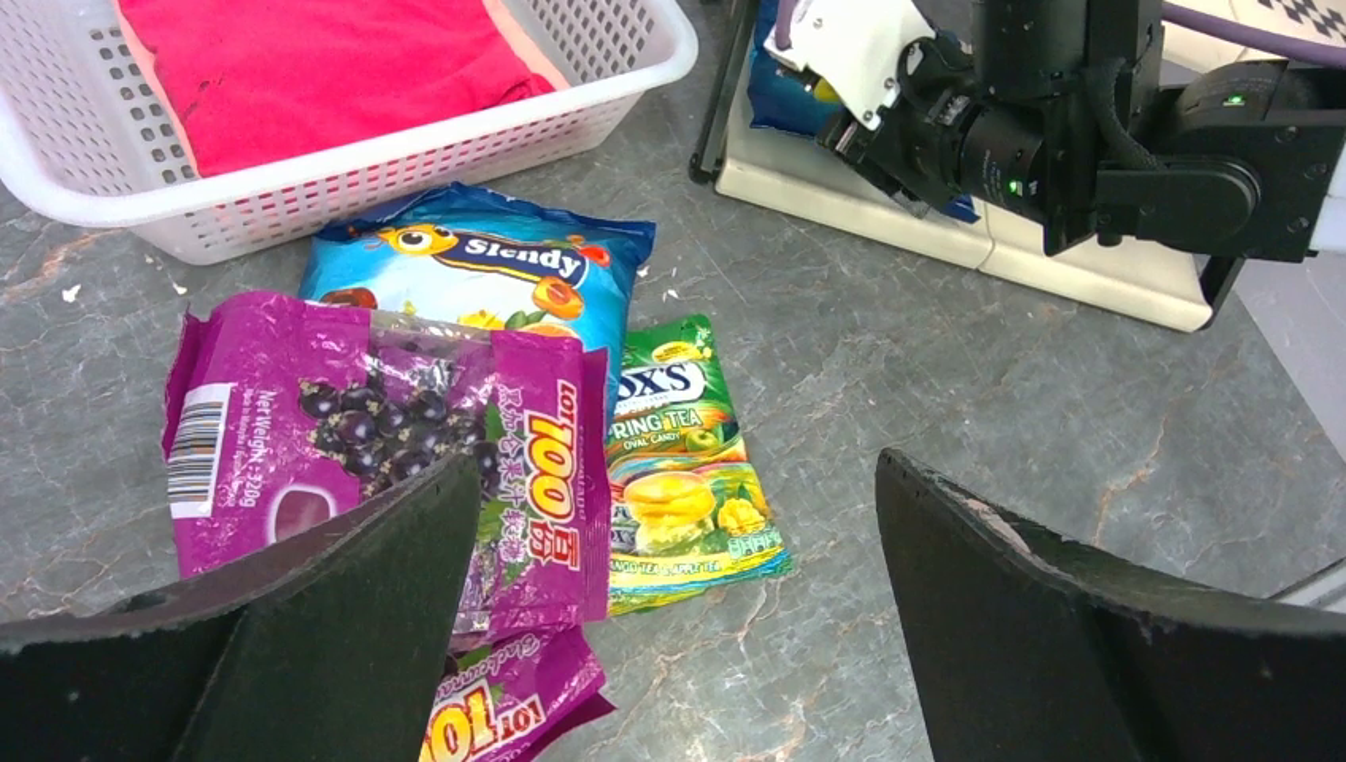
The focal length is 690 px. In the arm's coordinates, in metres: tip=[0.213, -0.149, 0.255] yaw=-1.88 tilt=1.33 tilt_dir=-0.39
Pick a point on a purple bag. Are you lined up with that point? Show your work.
Purple bag: pixel (516, 694)
Where the gripper would land if it went straight down: (571, 581)
Error right in the picture ≈ -0.016 m
Error up in the picture ≈ -0.042 m
Picture right, in the arm's axes = (cos(yaw), sin(yaw)) = (cos(-1.88), sin(-1.88)) = (-0.304, -0.953)
Picture up, in the arm's axes = (-sin(yaw), cos(yaw)) = (0.953, -0.304)
Move = error right * picture right + error up * picture up = -0.016 * (-0.304, -0.953) + (-0.042) * (0.953, -0.304) = (-0.035, 0.028) m
Goal = tip + move = (0.213, -0.149) + (-0.035, 0.028) = (0.178, -0.121) m
Distance to move = sqrt((-0.035)^2 + 0.028^2) = 0.045 m
Lined up (within 0.02 m)? 0.045 >= 0.02, so no
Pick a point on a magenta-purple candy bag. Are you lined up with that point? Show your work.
Magenta-purple candy bag: pixel (324, 396)
Where the gripper would land if it went straight down: (571, 581)
Error right in the picture ≈ -0.100 m
Error up in the picture ≈ 0.058 m
Picture right, in the arm's axes = (cos(yaw), sin(yaw)) = (cos(-1.88), sin(-1.88)) = (-0.304, -0.953)
Picture up, in the arm's axes = (-sin(yaw), cos(yaw)) = (0.953, -0.304)
Move = error right * picture right + error up * picture up = -0.100 * (-0.304, -0.953) + 0.058 * (0.953, -0.304) = (0.086, 0.078) m
Goal = tip + move = (0.213, -0.149) + (0.086, 0.078) = (0.299, -0.071) m
Distance to move = sqrt(0.086^2 + 0.078^2) = 0.116 m
Lined up (within 0.02 m)? 0.116 >= 0.02, so no
